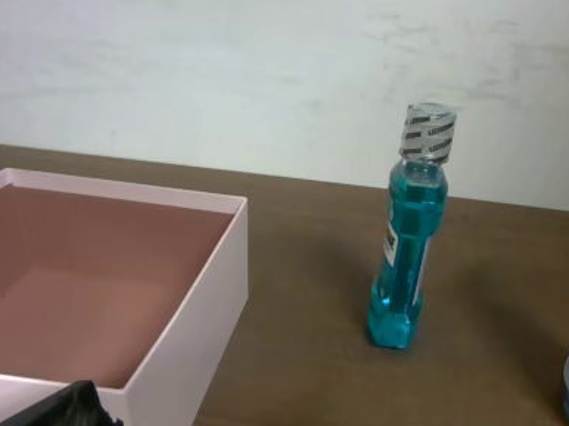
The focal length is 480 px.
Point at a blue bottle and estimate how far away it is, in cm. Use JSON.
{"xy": [416, 180], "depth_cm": 30.0}
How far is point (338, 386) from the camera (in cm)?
32.4
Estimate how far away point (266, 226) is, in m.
0.513
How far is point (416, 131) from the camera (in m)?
0.291
